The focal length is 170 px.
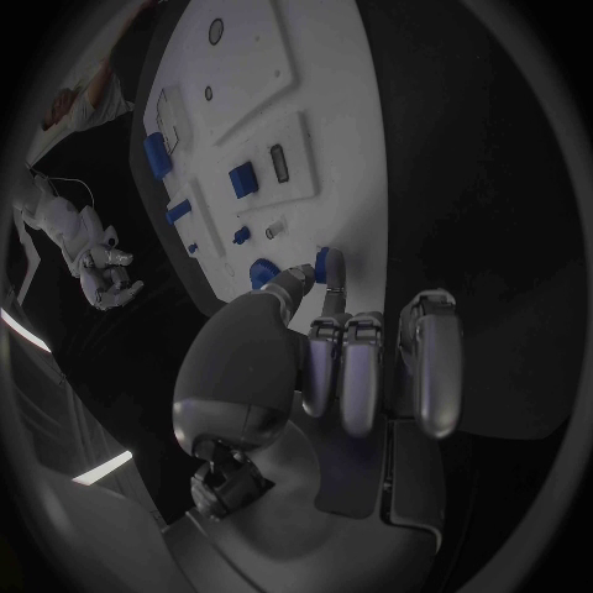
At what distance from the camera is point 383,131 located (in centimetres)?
7.4

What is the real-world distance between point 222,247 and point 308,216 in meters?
0.167

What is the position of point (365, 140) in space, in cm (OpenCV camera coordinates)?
(4.1, -7.8, 8.1)

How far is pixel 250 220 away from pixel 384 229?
14.1 cm

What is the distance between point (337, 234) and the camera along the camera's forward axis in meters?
0.130

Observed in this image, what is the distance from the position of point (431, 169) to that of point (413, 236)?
40mm

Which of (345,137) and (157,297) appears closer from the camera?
(345,137)

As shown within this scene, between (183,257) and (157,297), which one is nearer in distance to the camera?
(183,257)

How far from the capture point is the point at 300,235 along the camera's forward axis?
153 mm

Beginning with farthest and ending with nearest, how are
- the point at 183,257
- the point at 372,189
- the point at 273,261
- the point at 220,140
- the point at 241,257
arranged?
the point at 183,257 → the point at 241,257 → the point at 273,261 → the point at 220,140 → the point at 372,189

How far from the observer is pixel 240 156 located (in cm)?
12.6

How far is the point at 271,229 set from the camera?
0.148 m

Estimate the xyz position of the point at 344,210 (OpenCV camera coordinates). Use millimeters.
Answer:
(34, -52, 117)

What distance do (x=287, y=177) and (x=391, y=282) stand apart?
11.0 cm

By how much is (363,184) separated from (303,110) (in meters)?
0.059

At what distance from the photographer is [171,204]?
0.248 metres

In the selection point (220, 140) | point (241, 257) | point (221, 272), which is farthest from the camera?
point (221, 272)

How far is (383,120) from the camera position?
7.1 centimetres

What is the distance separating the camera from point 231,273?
282mm

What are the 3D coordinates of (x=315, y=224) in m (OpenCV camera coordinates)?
(0.014, -0.050, 0.137)

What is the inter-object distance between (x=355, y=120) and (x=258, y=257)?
0.165 meters

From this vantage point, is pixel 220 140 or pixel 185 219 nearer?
pixel 220 140

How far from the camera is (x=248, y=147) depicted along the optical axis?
0.382 ft
